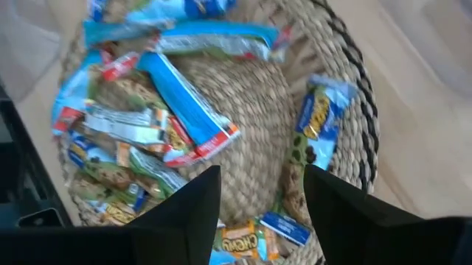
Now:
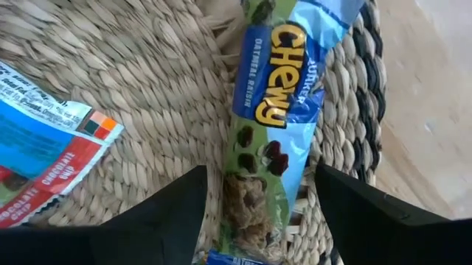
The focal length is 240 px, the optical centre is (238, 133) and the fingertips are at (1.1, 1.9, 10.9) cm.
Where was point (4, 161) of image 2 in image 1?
[192, 134]
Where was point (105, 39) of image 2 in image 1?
[244, 92]
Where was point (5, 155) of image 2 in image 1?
[193, 132]
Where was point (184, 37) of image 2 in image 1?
[279, 96]
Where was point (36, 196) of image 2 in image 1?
[195, 155]
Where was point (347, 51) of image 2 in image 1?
[357, 112]
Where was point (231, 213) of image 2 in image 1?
[283, 183]
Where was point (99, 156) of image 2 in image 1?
[225, 143]
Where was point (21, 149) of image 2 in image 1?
[199, 131]
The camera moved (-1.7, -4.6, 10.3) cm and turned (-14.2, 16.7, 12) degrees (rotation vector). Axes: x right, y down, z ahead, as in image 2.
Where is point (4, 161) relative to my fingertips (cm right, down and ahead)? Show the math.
Match in image 1: (192, 134)
Lens distortion: small
With the camera's turn undone = (192, 134) rotated by (14.2, -16.7, -12) degrees = (105, 89)
Disparity in x = 105 - 4 = 101 px
Pixels from centre = 105 - 238 = -133 px
Depth = (focal length * move right - pixels from centre * move ahead) / disparity = (240 * (-1.7) - (-133) * 10.3) / 101 = (-408 - (-1369.9)) / 101 = 961.9 / 101 = 9.5 cm
Right of the camera = (x - centre x) * depth / focal length = (4 - 238) * 9.5 / 240 = -9.3 cm
Down from the camera = (y - centre y) * depth / focal length = (161 - 133) * 9.5 / 240 = 1.1 cm
From the fingertips = (right, down, depth) - fingertips = (-9.3, 1.1, 9.5) - (1.1, 1.9, 10.9) = (-10.4, -0.8, -1.4) cm
Is that point where the fingertips would close? no
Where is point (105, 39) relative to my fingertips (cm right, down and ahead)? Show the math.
Match in image 1: (244, 92)
Lens distortion: small
With the camera's turn undone = (244, 92) rotated by (14.2, -16.7, -12) degrees = (153, 31)
Disparity in x = 153 - 105 = 48 px
Pixels from centre = 153 - 238 = -85 px
Depth = (focal length * move right - pixels from centre * move ahead) / disparity = (240 * (-1.7) - (-85) * 10.3) / 48 = (-408 - (-875.5)) / 48 = 467.5 / 48 = 9.7 cm
Right of the camera = (x - centre x) * depth / focal length = (105 - 238) * 9.7 / 240 = -5.4 cm
Down from the camera = (y - centre y) * depth / focal length = (39 - 133) * 9.7 / 240 = -3.8 cm
From the fingertips = (right, down, depth) - fingertips = (-5.4, -3.8, 9.7) - (1.1, 1.9, 10.9) = (-6.5, -5.7, -1.2) cm
Is that point where the fingertips would close? no
